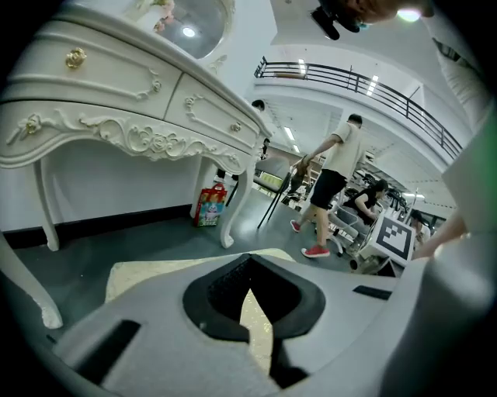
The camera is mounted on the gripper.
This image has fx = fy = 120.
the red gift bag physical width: 188 mm
